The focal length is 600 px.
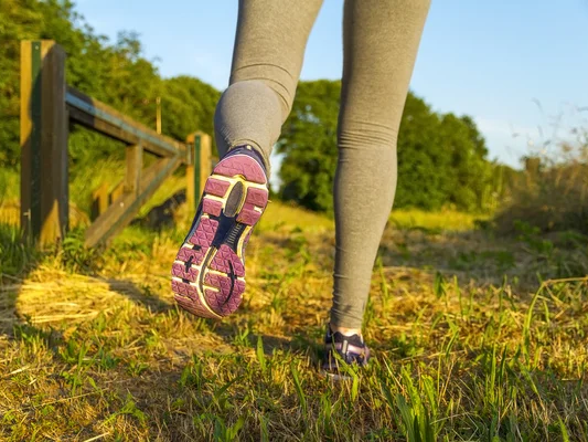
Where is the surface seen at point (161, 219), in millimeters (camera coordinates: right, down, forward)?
(-1282, -16, 5825)

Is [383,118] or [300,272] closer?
[383,118]

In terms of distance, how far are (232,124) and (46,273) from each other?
1.67m

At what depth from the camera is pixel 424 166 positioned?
24.1 metres

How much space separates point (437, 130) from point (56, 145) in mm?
23108

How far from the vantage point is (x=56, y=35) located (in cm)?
1927

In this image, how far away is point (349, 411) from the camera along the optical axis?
1.13 m

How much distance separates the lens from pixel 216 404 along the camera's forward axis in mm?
1128

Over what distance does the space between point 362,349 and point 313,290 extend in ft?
3.72

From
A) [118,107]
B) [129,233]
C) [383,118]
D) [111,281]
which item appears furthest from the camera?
[118,107]

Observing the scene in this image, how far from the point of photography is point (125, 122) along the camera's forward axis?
3.62 m

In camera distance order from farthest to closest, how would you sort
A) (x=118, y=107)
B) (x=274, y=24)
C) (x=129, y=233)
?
(x=118, y=107) → (x=129, y=233) → (x=274, y=24)

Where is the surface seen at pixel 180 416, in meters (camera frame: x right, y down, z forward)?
(-0.21, 0.37, 1.13)

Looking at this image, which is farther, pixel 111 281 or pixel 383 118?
pixel 111 281

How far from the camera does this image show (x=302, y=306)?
7.48 feet

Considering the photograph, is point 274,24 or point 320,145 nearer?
point 274,24

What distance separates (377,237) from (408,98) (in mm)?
24488

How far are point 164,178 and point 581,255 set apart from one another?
2985 mm

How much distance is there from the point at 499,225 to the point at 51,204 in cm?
445

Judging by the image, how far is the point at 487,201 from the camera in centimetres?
900

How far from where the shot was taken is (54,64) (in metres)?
2.83

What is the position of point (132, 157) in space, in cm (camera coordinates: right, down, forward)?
(-105, -41, 393)

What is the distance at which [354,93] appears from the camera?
148 centimetres
